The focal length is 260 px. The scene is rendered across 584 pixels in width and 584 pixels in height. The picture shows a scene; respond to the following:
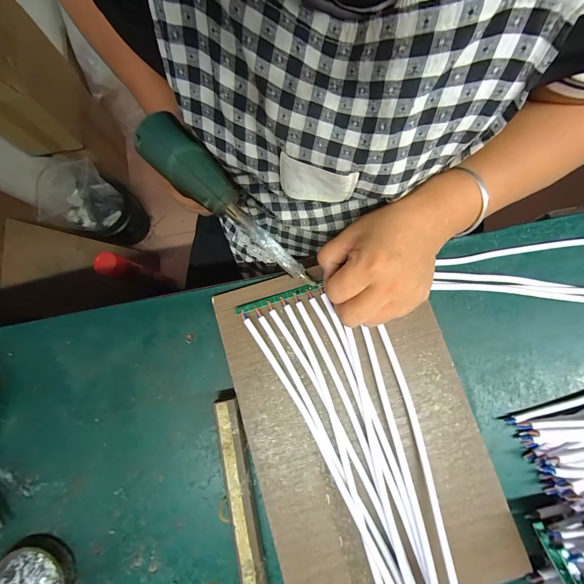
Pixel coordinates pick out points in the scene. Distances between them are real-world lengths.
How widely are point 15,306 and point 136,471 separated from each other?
2.149ft

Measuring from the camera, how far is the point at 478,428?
0.765ft

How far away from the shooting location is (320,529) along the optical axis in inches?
8.85

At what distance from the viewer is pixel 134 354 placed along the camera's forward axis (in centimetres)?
25.9

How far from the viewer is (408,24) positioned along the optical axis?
0.130m

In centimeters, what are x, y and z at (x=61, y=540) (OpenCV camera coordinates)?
(-20.5, 22.1, 23.2)

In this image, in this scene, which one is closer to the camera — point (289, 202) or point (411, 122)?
point (411, 122)

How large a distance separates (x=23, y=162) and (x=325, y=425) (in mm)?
1069

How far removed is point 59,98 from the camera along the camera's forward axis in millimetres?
689

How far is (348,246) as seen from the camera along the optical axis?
0.218m

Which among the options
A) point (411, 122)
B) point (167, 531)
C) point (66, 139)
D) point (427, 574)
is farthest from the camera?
point (66, 139)

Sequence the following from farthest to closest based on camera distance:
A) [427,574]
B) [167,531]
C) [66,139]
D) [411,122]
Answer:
[66,139]
[167,531]
[427,574]
[411,122]

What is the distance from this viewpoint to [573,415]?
0.766ft

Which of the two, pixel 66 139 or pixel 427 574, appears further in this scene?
pixel 66 139

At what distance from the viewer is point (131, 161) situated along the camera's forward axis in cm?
101.5

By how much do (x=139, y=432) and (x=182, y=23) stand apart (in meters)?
0.318

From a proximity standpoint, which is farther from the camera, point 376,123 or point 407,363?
point 407,363

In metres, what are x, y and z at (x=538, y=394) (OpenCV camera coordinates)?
(0.232, 0.096, 0.245)

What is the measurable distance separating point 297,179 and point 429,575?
30.9 centimetres

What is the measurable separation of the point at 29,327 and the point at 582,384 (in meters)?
0.535

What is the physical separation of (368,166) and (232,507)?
288 millimetres

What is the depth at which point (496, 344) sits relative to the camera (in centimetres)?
25.3

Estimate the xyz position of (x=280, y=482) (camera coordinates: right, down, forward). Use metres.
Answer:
(-0.010, 0.169, 0.231)
